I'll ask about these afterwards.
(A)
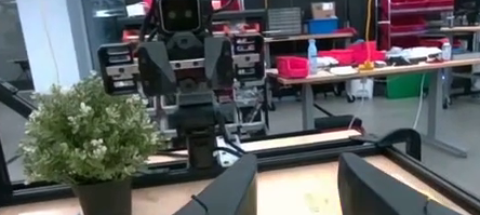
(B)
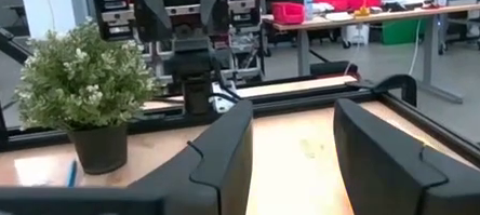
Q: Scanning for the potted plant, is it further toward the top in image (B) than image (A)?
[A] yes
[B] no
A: [A]
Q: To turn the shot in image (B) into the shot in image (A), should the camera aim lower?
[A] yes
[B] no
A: [B]
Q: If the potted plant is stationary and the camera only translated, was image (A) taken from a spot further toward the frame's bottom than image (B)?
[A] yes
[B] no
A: [B]
